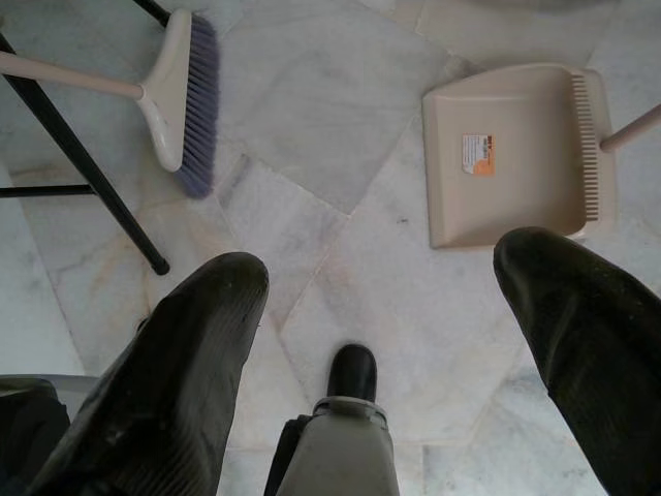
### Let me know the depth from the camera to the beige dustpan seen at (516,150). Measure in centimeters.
64.4 cm

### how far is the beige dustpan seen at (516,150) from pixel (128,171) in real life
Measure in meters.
0.633 m

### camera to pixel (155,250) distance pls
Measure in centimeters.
65.3 cm

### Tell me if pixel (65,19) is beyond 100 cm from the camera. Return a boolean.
false

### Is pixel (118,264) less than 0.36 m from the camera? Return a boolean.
false

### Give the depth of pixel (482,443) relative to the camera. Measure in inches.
25.2 in

